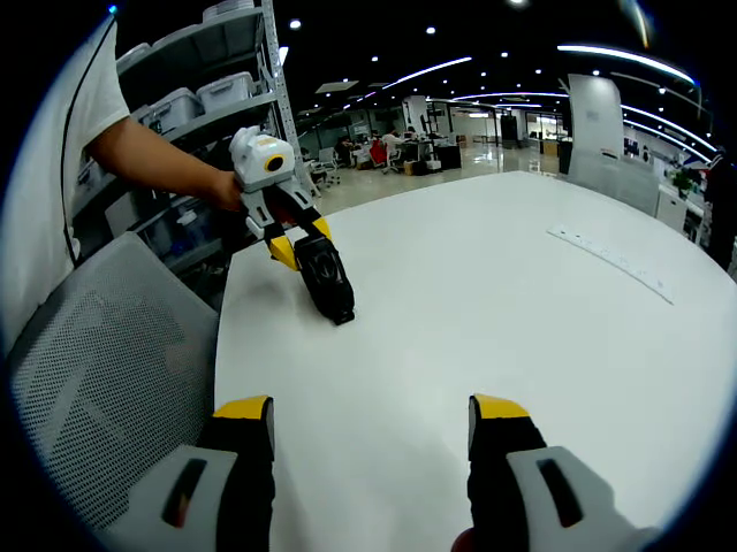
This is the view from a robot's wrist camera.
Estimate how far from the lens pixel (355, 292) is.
Around 32.0 centimetres
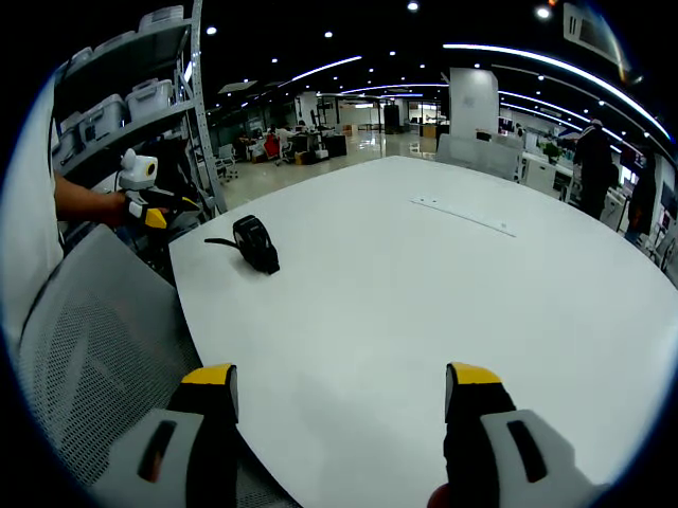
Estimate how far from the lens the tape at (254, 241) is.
Around 34.2 centimetres
